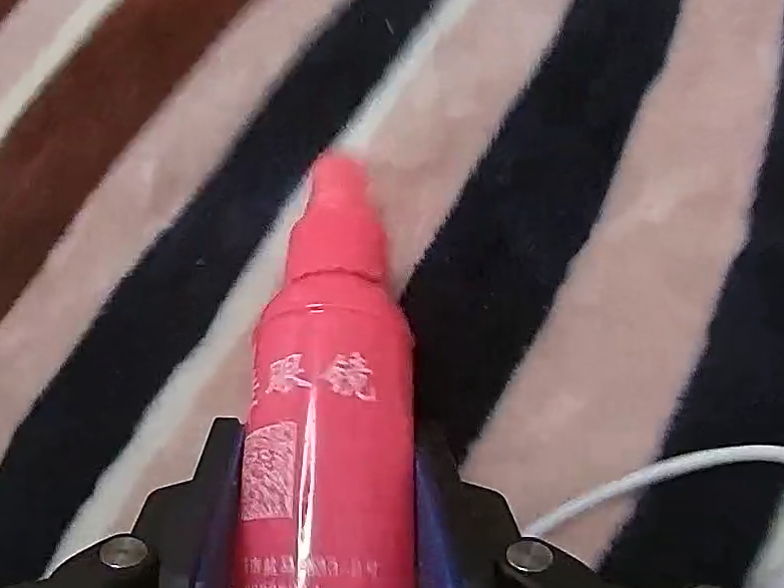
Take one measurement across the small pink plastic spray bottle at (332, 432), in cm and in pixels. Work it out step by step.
Physical size ≈ 3.1 cm
Endpoints: (246, 425), (412, 439)
Apparent size = √((412 − 246)² + (439 − 425)²) = 167 px
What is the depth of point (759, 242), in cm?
12.4
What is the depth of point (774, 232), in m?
0.12
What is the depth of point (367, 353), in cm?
11.6
